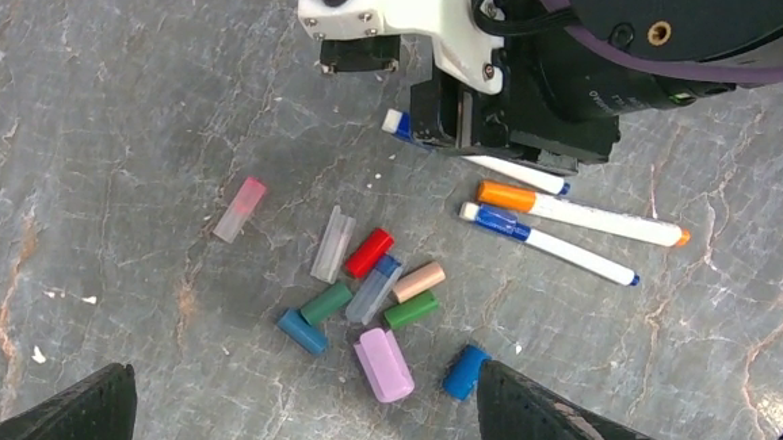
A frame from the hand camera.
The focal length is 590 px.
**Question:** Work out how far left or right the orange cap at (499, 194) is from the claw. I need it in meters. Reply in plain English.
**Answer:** With respect to the gripper tips, the lateral displacement of the orange cap at (499, 194) is 0.109 m right.

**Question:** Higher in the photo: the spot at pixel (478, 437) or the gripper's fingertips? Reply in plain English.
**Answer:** In the photo, the gripper's fingertips appear higher than the spot at pixel (478, 437).

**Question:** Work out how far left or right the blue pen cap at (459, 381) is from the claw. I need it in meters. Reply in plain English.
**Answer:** With respect to the gripper tips, the lateral displacement of the blue pen cap at (459, 381) is 0.088 m right.

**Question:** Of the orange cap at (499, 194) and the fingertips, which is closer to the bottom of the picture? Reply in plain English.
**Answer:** The fingertips are nearer the bottom of the picture than the orange cap at (499, 194).

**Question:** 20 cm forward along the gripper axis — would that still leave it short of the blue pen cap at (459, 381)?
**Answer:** No

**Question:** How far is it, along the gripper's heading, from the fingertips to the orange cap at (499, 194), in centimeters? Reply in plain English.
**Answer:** Moving straight along its axis, the tool tip reaches the level of the orange cap at (499, 194) after 17.5 cm.

